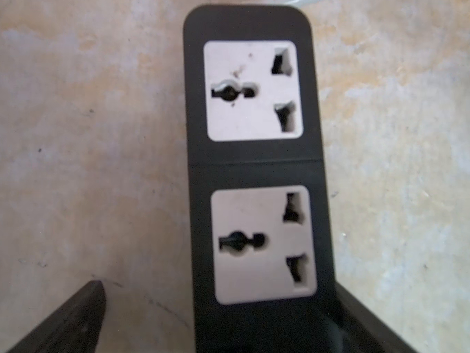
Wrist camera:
1. How wide is the white plug at pixel (251, 70), so I know how far to open the claw?
In reality, the white plug at pixel (251, 70) is 1.4 inches wide.
2. What depth does the camera see the white plug at pixel (251, 70) at?
The white plug at pixel (251, 70) appears at a camera distance of 3.4 inches.
